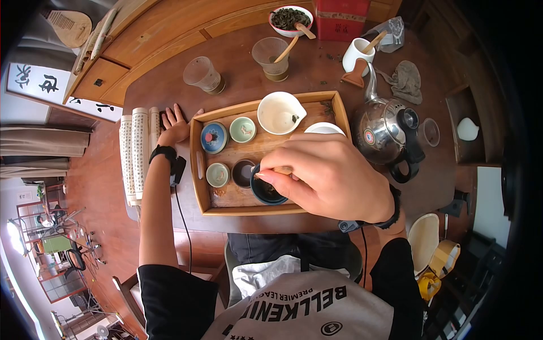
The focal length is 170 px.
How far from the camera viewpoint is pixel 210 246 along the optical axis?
117.1 cm

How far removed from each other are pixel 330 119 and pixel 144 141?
49.2cm

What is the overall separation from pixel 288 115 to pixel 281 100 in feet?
0.215

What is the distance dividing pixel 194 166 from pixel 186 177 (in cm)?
8.7

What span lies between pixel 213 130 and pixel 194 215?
0.818ft

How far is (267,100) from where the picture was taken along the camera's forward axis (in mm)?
302

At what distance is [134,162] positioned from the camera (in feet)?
1.348

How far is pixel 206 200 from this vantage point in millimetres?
425

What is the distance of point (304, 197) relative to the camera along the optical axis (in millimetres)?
153

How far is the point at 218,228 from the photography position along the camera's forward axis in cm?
45.2

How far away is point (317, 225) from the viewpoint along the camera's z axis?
1.505 feet

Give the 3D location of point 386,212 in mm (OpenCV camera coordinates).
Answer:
(147, 38, 143)

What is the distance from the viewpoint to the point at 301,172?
0.130 meters

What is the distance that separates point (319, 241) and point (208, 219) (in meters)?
0.317

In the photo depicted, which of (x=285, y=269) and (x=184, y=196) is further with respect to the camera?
(x=184, y=196)

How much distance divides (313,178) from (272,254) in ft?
1.426

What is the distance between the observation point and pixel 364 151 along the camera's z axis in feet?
0.997

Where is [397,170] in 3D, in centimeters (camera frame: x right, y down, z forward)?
(31.9, -1.3, 27.8)

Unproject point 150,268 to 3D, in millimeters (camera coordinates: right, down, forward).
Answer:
(-158, 144, 212)

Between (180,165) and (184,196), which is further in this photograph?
(184,196)
